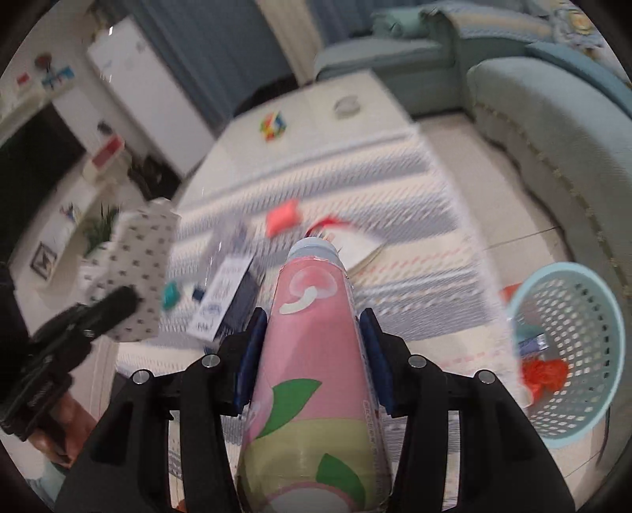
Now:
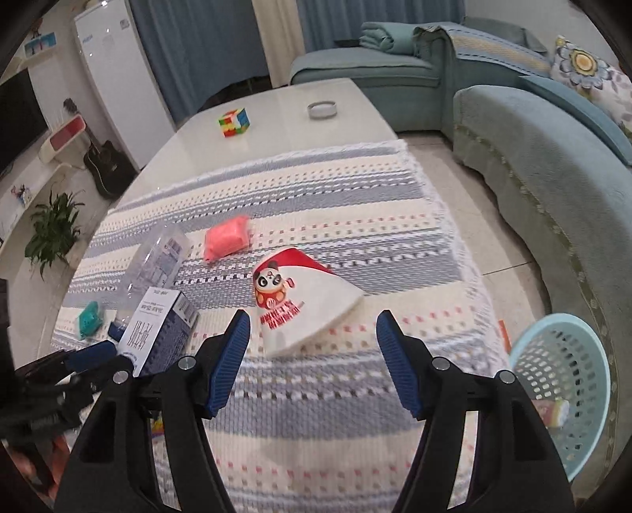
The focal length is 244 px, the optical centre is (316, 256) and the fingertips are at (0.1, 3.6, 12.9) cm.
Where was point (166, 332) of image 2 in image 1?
[244, 287]
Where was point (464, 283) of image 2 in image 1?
[463, 231]
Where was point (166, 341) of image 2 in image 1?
[243, 293]
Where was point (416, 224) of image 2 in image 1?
[425, 190]
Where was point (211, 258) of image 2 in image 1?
[271, 232]
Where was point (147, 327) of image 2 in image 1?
[228, 283]
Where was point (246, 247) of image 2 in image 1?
[298, 221]
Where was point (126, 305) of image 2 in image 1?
[208, 273]
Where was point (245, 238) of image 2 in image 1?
[297, 216]
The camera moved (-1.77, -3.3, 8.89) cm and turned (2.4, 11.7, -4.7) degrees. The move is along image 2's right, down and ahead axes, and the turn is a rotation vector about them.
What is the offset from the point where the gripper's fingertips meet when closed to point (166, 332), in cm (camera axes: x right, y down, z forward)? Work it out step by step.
In image 1: (244, 287)
Lens distortion: too large to triangulate
Depth: about 18.6 cm
Right of the camera: about -13.8 cm
Down from the camera: about 7.0 cm
Offset = (right, down, depth) - fingertips = (-13.8, 7.0, 18.6) - (0.1, 3.6, 12.9) = (-13.9, 3.4, 5.7) cm
Would closing now pinch that exact spot? no
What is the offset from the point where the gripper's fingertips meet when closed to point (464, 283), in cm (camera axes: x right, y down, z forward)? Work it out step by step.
In image 1: (463, 231)
Lens distortion: large, but it has little effect on this depth
Without the rotation = (463, 231) rotated by (-2.4, -11.7, 4.7) degrees = (403, 252)
Disparity in x = 403 - 464 = -61 px
Pixels from centre = 403 - 316 = 87 px
Depth = (focal length * move right - pixels from centre * move ahead) / disparity = (244 * (-1.77) - 87 * 8.89) / (-61) = (-431.88 - 773.43) / (-61) = -1205.31 / (-61) = 19.8 cm
Right of the camera: about 13.9 cm
Down from the camera: about 2.6 cm
Offset = (right, down, depth) - fingertips = (13.9, 2.6, 19.8) - (0.1, 3.6, 12.9) = (13.8, -1.0, 6.9) cm
Would closing now pinch that exact spot? no
